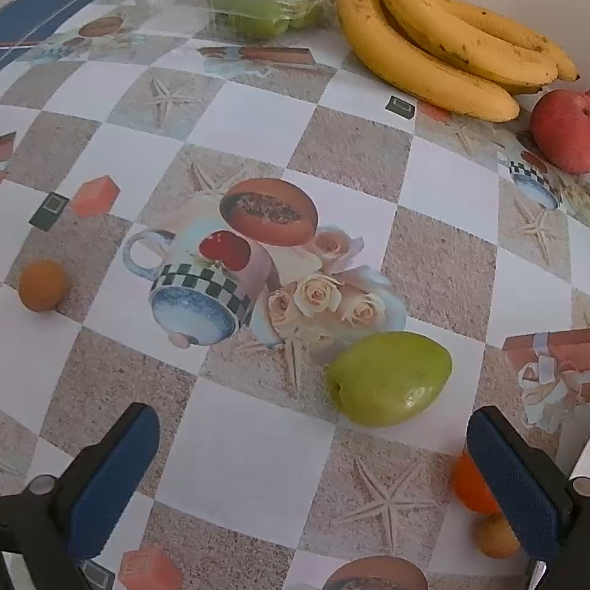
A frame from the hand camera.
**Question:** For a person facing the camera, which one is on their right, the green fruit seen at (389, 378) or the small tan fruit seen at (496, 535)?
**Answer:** the green fruit

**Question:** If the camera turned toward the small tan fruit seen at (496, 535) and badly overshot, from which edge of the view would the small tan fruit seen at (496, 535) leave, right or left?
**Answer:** left

